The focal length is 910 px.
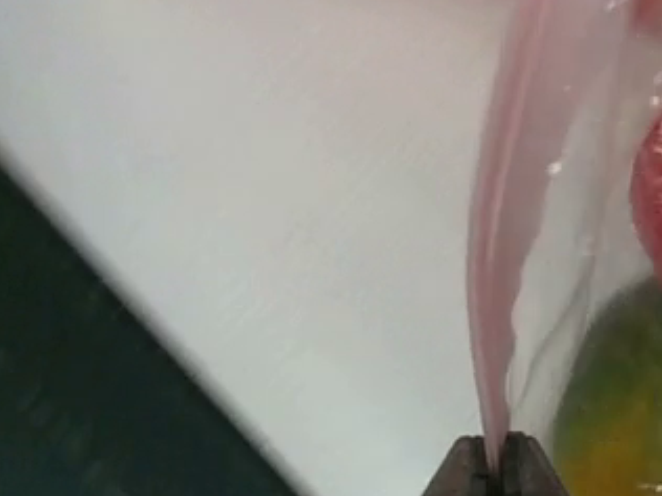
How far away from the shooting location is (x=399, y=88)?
42.3cm

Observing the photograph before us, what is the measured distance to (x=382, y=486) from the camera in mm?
401

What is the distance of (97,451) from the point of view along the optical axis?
0.45 meters

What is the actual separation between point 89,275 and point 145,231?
3.6 cm

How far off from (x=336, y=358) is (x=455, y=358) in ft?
0.18

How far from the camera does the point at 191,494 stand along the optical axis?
1.415ft

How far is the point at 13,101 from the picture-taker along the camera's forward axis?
0.49 meters

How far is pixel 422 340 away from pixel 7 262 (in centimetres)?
21.4

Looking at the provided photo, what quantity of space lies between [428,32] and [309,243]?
0.363 feet

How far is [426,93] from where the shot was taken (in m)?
0.42

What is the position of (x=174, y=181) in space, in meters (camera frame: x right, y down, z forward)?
(-0.071, -0.030, 0.456)

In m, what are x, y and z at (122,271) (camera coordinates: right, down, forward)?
(-0.097, 0.013, 0.459)

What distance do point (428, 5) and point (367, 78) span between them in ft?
0.14

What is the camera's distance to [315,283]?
0.42 metres

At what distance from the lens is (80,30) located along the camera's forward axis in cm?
48.4

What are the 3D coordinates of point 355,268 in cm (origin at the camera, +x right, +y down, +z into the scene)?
(1.2, 1.0, 41.9)

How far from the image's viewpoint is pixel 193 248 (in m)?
0.45

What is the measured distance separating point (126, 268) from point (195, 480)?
0.349ft
